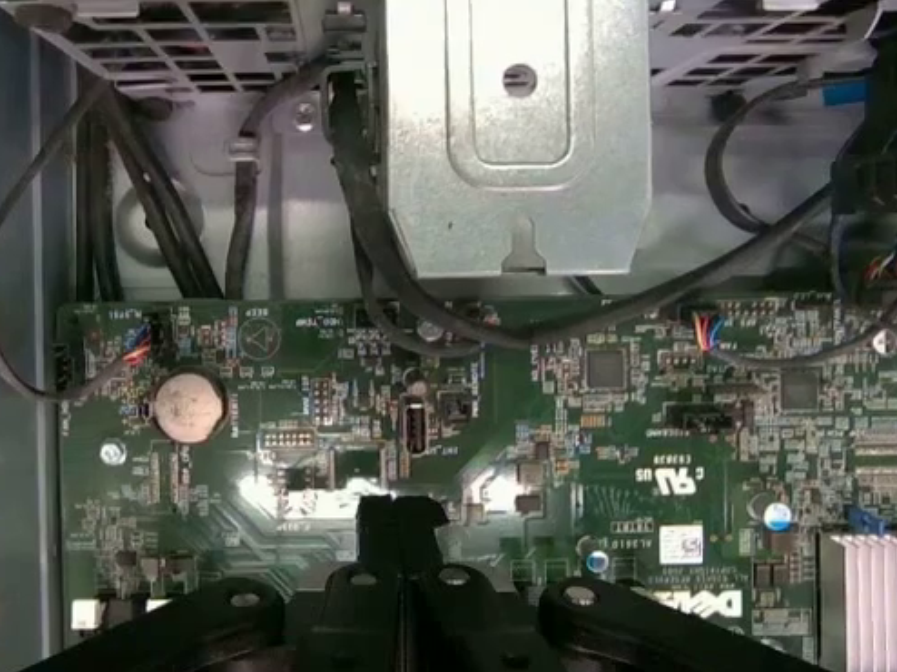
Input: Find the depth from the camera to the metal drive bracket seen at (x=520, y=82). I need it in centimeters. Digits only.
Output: 13.3
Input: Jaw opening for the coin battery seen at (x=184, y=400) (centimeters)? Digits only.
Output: 2.2
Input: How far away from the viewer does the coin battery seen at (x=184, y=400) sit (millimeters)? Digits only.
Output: 207
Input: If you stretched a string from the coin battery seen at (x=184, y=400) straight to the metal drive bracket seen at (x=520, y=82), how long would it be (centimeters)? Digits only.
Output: 13.1
